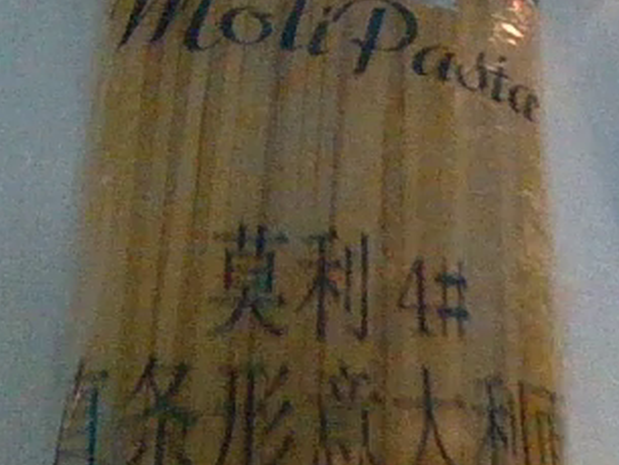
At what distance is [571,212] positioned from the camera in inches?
5.98

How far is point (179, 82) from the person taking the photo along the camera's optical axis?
0.102m

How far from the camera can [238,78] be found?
10.2 cm

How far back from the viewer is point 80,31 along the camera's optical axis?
0.143m

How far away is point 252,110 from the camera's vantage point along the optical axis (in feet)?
0.328

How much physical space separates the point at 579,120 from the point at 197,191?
0.096 m

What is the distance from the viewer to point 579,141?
0.159m

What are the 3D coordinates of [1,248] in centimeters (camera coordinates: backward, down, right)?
(-12.6, 0.3, -4.7)

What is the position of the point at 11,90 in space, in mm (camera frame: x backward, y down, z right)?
(-136, -23, -48)

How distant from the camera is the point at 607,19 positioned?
0.175 m

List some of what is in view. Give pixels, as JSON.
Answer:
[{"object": "blue-topped spaghetti pack", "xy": [317, 362]}]

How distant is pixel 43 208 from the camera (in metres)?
0.130
